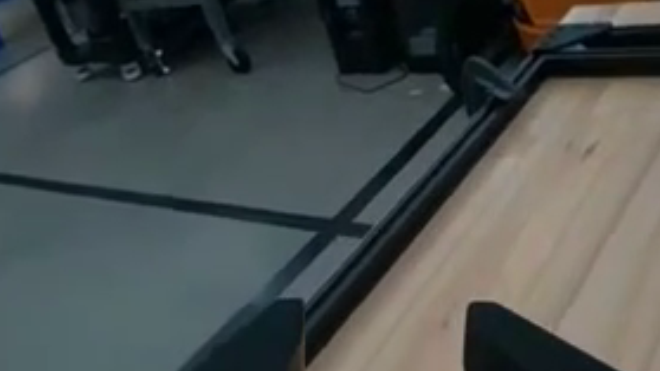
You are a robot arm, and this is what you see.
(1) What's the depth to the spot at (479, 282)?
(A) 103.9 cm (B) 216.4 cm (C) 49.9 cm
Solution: C
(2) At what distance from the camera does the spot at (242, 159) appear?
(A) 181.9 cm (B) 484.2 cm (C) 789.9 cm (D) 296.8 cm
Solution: D
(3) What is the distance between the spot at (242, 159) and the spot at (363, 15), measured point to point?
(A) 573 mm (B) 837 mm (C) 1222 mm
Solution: B
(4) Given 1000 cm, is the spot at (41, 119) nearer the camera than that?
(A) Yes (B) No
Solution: A
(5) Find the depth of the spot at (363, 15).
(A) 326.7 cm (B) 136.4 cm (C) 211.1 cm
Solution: A
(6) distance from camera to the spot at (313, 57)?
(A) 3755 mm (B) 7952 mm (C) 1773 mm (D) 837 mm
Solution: A
